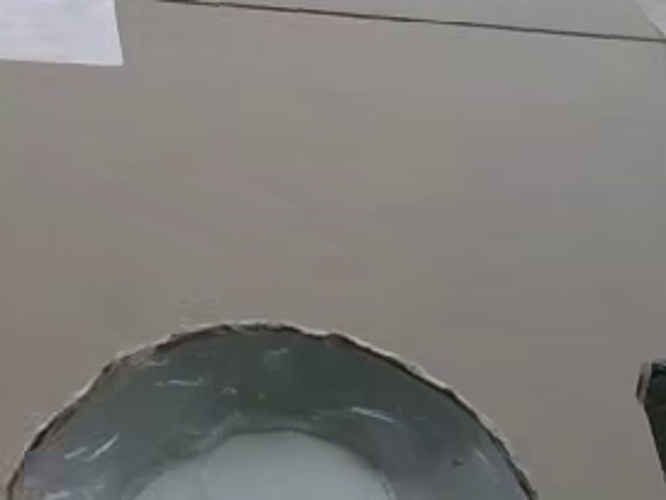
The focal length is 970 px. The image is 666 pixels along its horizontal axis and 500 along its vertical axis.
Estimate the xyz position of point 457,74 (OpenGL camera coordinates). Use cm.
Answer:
(3.5, 5.1, -28.8)

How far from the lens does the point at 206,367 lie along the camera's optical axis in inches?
4.01

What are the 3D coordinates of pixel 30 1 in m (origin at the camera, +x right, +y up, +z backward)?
(-0.085, 0.070, -0.264)

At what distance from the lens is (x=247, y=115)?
253mm

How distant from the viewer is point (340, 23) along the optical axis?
291mm

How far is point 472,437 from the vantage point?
102 mm

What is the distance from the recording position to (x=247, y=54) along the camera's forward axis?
0.270 metres

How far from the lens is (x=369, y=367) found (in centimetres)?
10.5

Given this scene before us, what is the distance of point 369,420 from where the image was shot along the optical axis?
0.334 feet

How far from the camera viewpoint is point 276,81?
0.870 feet

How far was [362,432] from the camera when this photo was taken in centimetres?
10.1

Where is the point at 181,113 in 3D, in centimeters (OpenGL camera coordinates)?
(-3.9, 3.5, -24.7)
